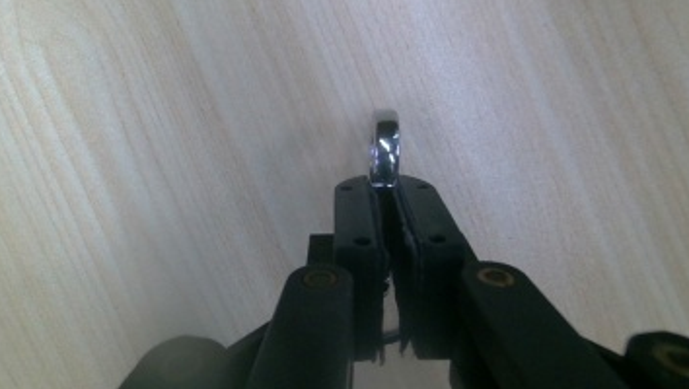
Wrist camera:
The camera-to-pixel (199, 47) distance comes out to 11.6 cm.
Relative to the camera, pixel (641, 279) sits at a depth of 12.2 cm.
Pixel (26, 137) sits 12.2 cm from the camera.
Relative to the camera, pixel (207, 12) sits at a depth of 11.5 cm.
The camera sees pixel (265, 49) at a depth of 11.6 cm.
